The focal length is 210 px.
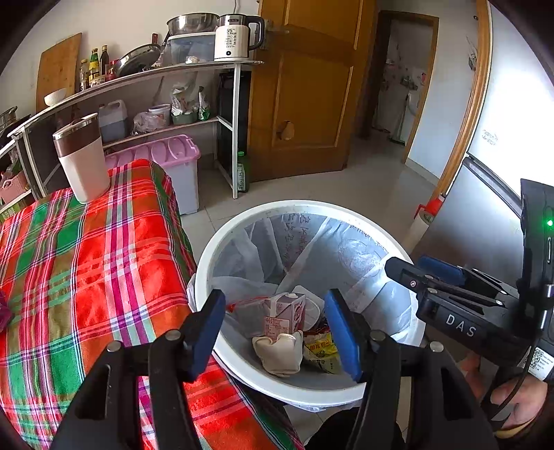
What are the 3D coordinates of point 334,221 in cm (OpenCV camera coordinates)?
(8.3, -2.3, 28.4)

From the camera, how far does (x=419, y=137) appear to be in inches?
66.94

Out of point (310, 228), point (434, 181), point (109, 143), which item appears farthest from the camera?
point (434, 181)

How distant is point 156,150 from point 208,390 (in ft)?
3.339

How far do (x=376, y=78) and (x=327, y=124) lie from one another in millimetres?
1717

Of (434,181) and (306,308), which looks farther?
(434,181)

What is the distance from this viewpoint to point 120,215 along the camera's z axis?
23.3 cm

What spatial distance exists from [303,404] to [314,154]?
1395 millimetres

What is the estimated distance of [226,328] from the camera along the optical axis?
0.167m

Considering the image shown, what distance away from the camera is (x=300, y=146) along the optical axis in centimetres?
122.2

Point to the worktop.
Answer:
(90, 256)

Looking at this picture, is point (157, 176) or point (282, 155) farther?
point (282, 155)

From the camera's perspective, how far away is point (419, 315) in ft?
0.327

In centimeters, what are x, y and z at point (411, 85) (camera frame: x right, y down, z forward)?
(211.9, -234.2, 211.8)

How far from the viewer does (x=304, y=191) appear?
1244mm

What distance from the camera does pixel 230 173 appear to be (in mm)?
1142

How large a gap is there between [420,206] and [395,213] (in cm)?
32.5

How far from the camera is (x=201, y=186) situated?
1175 mm
